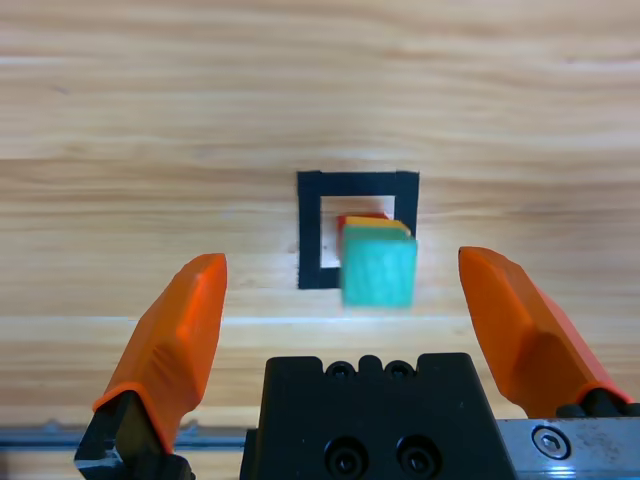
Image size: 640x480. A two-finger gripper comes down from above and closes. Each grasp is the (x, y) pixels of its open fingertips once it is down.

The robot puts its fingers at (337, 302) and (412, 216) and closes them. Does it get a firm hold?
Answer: Yes

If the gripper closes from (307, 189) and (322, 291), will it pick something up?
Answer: No

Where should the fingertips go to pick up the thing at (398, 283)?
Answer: [[322, 260], [419, 261]]

